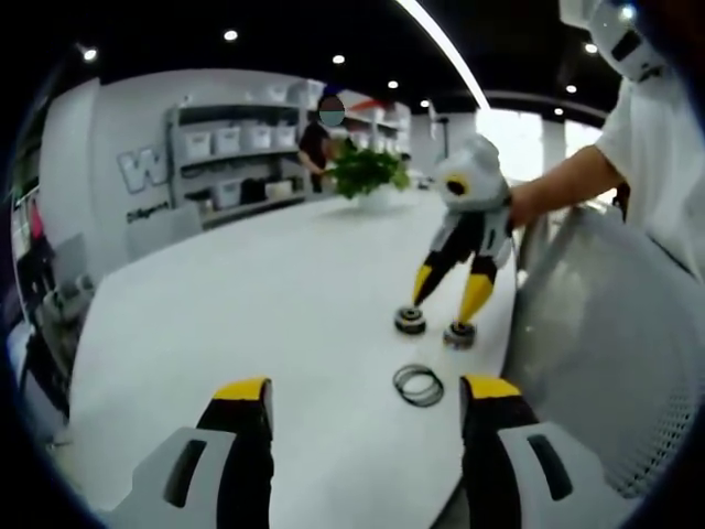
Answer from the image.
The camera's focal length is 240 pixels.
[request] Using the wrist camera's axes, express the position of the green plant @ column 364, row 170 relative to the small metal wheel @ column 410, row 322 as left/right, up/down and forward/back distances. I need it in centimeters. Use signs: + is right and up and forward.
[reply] (-4.8, 45.9, 58.8)
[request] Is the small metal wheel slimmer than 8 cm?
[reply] yep
